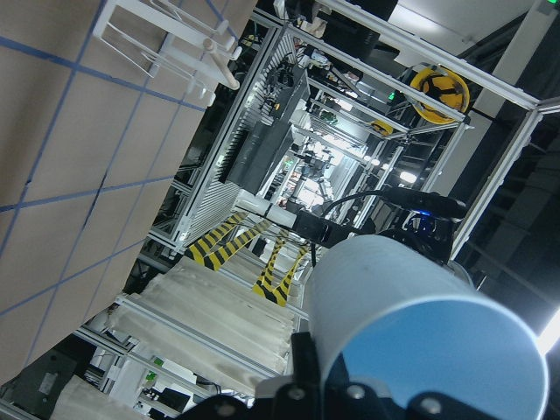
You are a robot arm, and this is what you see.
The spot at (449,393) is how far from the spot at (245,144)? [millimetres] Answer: Close to 1977 mm.
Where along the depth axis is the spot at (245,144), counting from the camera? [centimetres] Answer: About 208.3 cm from the camera.
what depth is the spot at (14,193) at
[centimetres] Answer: It's about 62.8 cm away.
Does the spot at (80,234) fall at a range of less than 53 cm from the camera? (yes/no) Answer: no
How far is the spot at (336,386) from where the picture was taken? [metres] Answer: I'd say 0.118 m.
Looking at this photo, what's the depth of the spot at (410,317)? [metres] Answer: That's 0.182 m.
